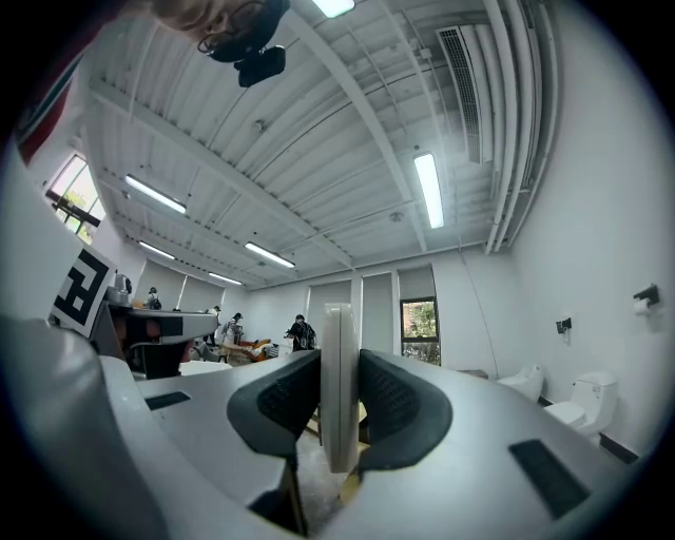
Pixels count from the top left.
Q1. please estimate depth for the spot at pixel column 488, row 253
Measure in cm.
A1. 252.7 centimeters.

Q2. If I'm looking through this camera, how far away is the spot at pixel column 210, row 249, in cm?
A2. The spot at pixel column 210, row 249 sits about 406.7 centimeters away.

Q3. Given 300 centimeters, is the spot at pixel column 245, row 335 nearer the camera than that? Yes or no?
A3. no

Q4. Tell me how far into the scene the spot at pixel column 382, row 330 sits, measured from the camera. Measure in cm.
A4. Estimated at 352.7 centimeters.

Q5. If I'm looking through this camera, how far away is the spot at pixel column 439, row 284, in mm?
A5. 3039 millimeters from the camera.

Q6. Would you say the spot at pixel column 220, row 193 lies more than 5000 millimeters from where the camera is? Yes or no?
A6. no

